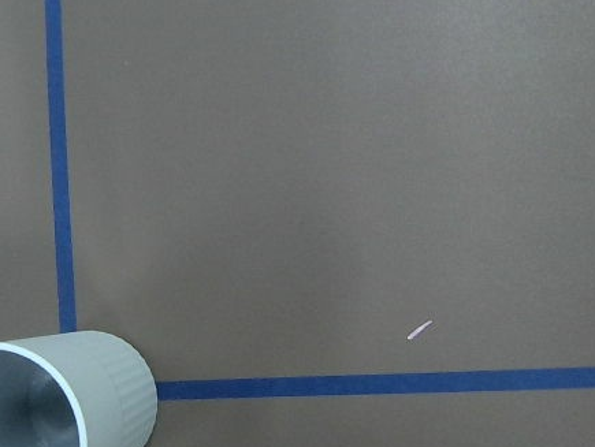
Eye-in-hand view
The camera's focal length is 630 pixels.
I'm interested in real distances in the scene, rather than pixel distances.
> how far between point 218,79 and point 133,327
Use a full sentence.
Point 218,79 and point 133,327 are 0.143 metres apart.
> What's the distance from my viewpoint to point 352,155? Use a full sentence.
The distance from the camera to point 352,155 comes out to 0.332 metres.
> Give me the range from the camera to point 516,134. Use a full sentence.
Point 516,134 has a depth from the camera of 0.324 metres.
